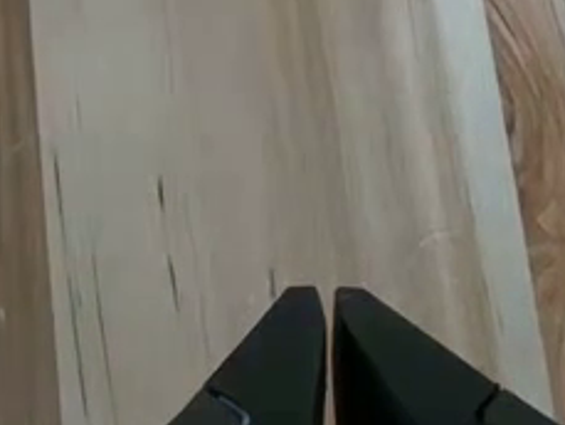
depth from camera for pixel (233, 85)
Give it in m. 0.155 metres
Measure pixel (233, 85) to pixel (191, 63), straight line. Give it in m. 0.010 metres
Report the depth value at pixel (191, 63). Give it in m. 0.157 metres
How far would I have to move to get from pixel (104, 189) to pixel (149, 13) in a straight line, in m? 0.036 metres
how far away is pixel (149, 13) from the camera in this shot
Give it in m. 0.159 metres
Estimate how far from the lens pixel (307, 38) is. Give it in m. 0.154 metres
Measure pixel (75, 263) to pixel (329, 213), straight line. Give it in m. 0.050 metres
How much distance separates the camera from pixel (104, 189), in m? 0.156 metres
